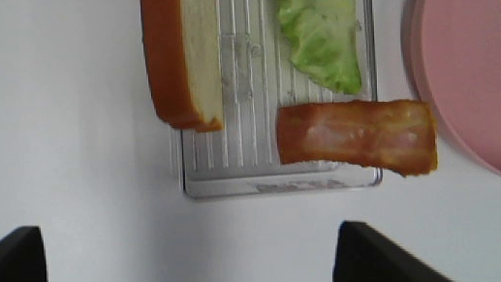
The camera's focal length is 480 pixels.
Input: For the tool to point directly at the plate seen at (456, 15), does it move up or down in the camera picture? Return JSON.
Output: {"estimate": "up"}
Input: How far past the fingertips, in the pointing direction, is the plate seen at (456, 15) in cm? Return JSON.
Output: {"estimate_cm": 27.6}
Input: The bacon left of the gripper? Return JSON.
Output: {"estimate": false}
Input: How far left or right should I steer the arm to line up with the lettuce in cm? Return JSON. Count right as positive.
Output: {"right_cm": 8.6}
